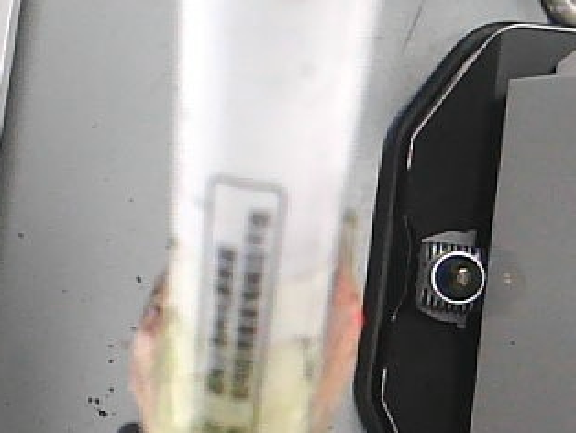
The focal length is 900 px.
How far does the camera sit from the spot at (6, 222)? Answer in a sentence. Looking through the camera, the spot at (6, 222) is about 97.8 cm away.
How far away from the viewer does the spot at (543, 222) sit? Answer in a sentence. The picture puts the spot at (543, 222) at a depth of 74.8 cm.
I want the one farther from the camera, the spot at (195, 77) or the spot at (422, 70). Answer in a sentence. Comparing the spot at (422, 70) and the spot at (195, 77), the more distant object is the spot at (422, 70).
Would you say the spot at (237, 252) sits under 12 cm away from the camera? yes
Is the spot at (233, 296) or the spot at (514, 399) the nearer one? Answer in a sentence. When the spot at (233, 296) and the spot at (514, 399) are compared by distance to the camera, the closer is the spot at (233, 296).
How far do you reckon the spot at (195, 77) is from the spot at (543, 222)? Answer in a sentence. As the crow flies, the spot at (195, 77) to the spot at (543, 222) is 71.4 cm.
